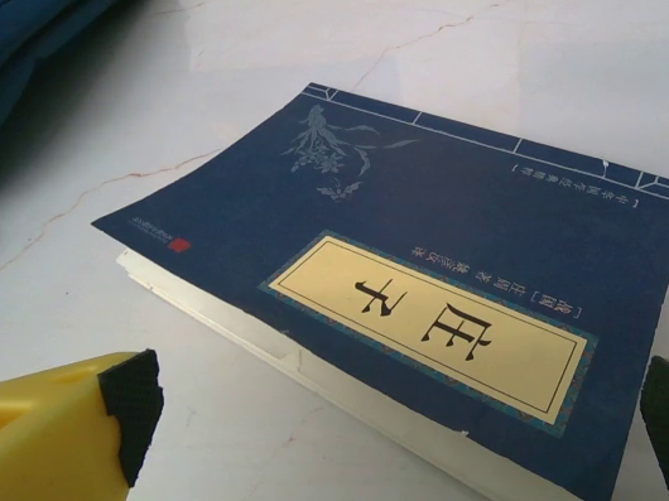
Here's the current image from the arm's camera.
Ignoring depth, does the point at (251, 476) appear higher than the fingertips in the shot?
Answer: No
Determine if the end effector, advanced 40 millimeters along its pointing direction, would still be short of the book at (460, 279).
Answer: Yes
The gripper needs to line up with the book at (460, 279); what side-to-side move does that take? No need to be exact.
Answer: 2 centimeters to the right
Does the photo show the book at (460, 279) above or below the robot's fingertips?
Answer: Above
